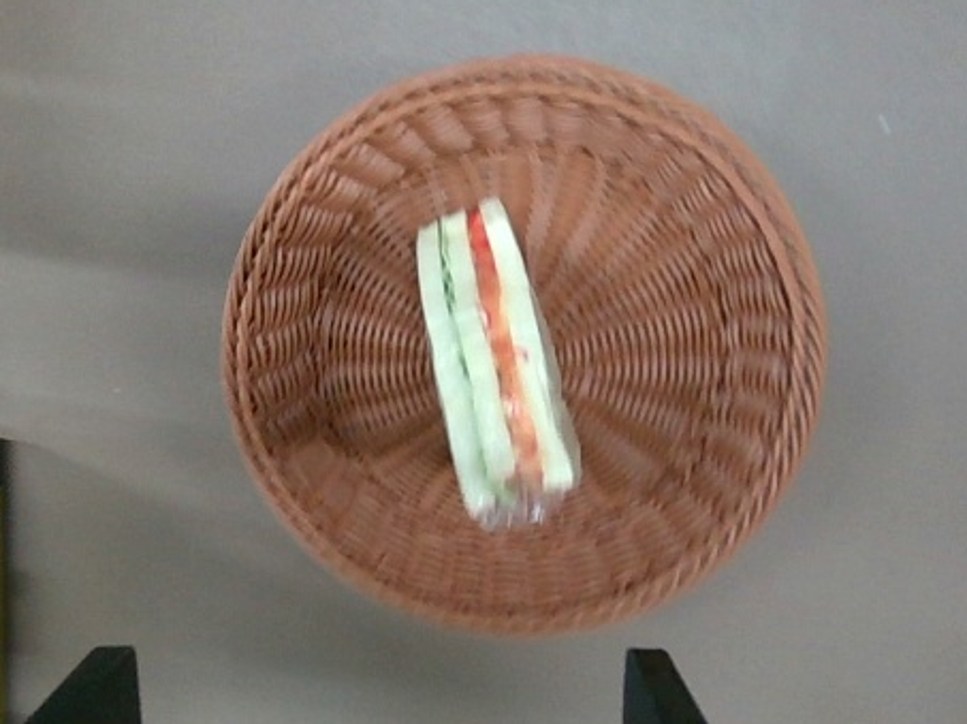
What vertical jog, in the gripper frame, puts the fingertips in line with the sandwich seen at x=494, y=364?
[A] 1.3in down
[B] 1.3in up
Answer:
[B] 1.3in up
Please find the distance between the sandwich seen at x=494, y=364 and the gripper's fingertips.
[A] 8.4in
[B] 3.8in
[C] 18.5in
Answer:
[A] 8.4in
